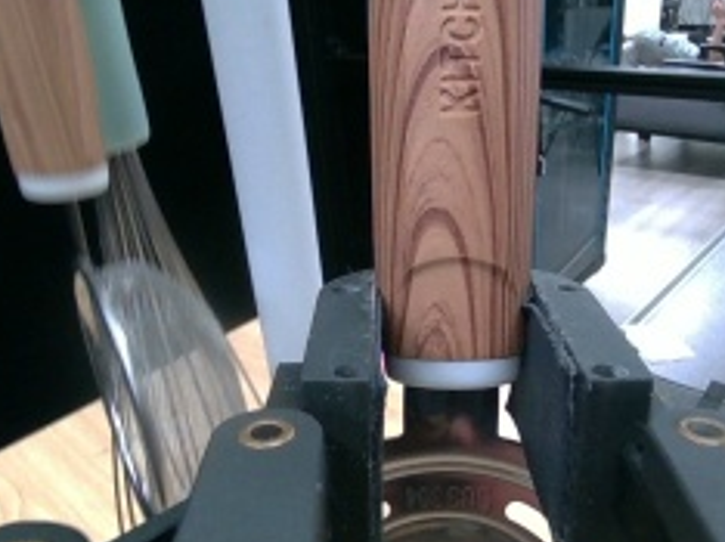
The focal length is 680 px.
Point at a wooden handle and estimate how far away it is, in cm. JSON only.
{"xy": [453, 140], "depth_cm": 9.1}
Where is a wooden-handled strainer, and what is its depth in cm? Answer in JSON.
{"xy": [26, 63], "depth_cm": 12.4}
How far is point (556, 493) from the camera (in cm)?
8.2
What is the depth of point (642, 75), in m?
1.03
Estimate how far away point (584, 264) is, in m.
2.11
